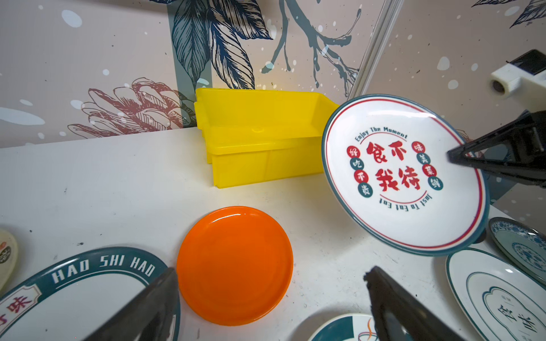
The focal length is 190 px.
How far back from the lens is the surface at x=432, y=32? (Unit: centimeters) 54.4 cm
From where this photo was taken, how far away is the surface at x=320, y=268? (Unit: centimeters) 28.1 cm
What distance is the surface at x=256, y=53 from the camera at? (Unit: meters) 0.518 m
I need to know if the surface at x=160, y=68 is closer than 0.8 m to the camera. yep
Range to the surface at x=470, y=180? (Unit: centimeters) 23.2 cm
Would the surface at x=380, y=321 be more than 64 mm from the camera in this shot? yep
